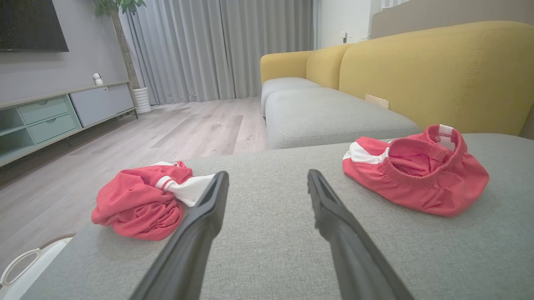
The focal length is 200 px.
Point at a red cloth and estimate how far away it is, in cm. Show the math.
Pixel: (142, 211)
Opposite edges: (102, 187), (181, 205)
Span in pixels = sqrt((181 - 102)^2 + (205 - 187)^2) = 81 px
Physical span: about 11.3 cm
Distance from the camera = focal length * physical span / span in pixels = 200 * 11.3 / 81 = 27.9 cm
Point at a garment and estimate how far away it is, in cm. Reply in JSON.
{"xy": [419, 170], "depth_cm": 27.5}
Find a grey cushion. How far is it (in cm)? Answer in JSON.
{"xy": [318, 116], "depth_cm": 83.6}
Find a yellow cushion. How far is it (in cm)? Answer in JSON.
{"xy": [451, 73], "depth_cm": 65.6}
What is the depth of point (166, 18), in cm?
326.0
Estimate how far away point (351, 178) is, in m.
0.363
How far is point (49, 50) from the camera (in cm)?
181.9
